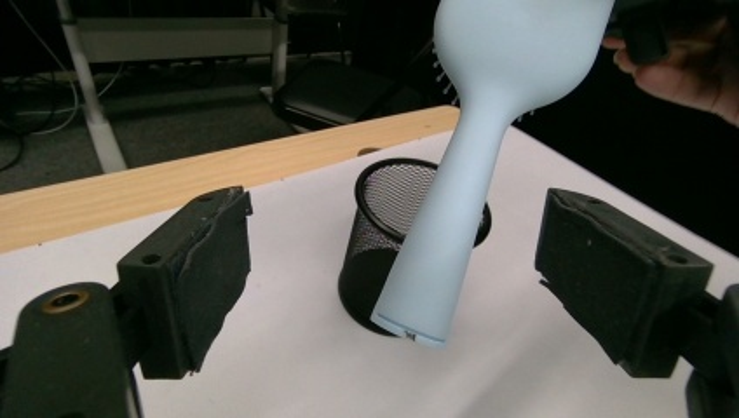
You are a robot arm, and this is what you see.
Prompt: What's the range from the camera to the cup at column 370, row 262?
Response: 24.4cm.

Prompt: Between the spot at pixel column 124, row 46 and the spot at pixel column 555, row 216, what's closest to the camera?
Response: The spot at pixel column 555, row 216.

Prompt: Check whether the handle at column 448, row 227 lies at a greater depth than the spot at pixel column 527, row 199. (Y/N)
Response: N.

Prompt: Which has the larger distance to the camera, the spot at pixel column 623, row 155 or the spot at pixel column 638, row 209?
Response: The spot at pixel column 623, row 155.

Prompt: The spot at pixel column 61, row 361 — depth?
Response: 5.0cm.

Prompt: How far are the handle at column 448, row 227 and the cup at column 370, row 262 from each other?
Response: 10.6cm.

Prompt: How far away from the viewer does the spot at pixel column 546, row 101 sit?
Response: 16.4cm.

